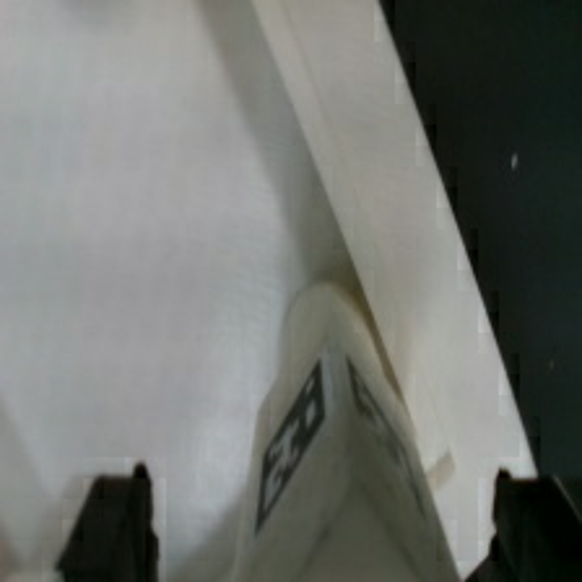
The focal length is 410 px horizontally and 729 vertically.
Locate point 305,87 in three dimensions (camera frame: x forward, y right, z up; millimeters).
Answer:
(110, 3, 30)

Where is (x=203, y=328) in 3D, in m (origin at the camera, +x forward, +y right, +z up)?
(0.146, -0.032, -0.008)

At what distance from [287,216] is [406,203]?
0.043 meters

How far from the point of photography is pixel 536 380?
0.492ft

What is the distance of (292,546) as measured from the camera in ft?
0.215

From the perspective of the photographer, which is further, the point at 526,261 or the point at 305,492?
the point at 526,261

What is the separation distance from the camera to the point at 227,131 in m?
0.136

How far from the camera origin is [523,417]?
151mm

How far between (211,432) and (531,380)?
117 mm

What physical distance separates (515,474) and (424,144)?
0.065 meters

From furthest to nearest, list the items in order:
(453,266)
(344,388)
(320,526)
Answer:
(453,266) > (344,388) > (320,526)

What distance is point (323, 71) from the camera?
0.109m

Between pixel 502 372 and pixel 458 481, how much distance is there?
22mm

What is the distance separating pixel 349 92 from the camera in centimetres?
11.0

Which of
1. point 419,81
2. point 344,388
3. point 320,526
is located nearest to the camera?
point 320,526

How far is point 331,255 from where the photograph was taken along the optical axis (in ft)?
0.464

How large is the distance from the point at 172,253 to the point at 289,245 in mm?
41

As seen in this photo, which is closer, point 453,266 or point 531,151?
point 453,266

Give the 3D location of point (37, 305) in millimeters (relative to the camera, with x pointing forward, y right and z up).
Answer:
(145, -91, -4)

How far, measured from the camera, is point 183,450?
15.2 cm

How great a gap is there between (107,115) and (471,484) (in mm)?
133

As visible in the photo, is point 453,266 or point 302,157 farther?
point 302,157

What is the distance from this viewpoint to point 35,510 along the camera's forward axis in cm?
15.5
